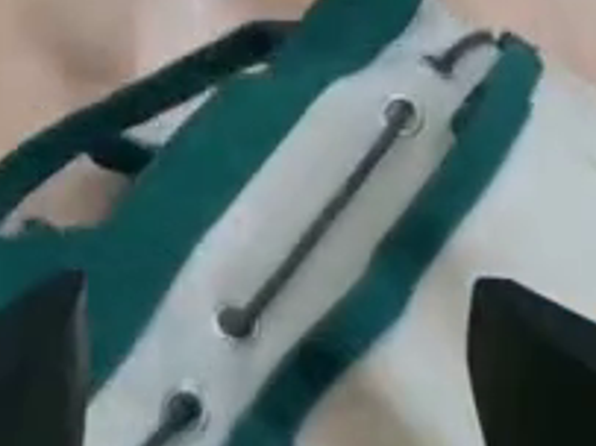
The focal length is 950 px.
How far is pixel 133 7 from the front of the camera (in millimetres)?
356

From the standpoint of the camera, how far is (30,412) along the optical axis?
8.0 centimetres

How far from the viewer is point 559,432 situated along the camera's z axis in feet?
0.29

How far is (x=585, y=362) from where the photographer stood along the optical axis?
85 millimetres

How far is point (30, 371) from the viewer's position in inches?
3.17

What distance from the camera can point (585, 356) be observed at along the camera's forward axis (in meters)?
0.09
